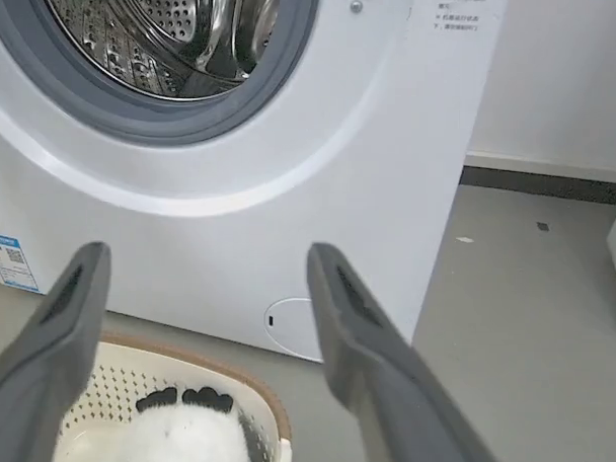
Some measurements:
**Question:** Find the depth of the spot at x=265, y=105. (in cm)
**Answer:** 47.0

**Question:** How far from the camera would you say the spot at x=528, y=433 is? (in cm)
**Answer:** 64.5

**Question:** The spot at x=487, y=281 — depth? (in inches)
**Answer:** 33.3

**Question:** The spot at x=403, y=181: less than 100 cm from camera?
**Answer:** yes

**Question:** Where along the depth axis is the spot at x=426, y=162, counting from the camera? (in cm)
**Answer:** 45.4

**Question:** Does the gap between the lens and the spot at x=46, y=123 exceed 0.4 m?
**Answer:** yes

